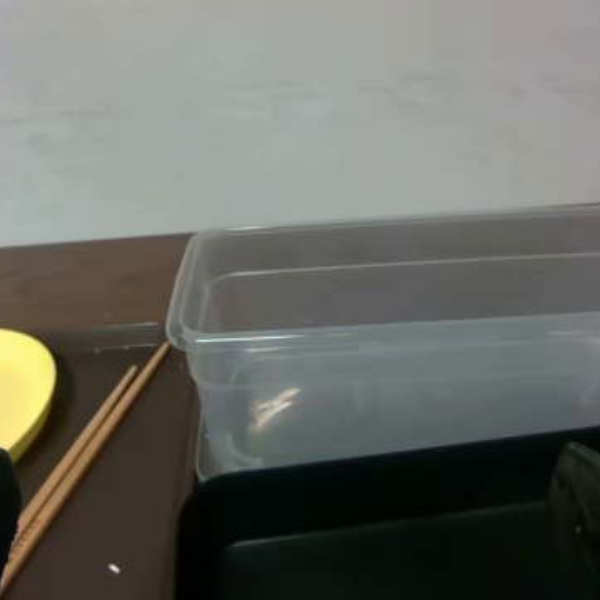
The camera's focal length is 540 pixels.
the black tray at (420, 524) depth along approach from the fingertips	125 mm.
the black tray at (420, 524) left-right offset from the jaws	Right 72 mm.
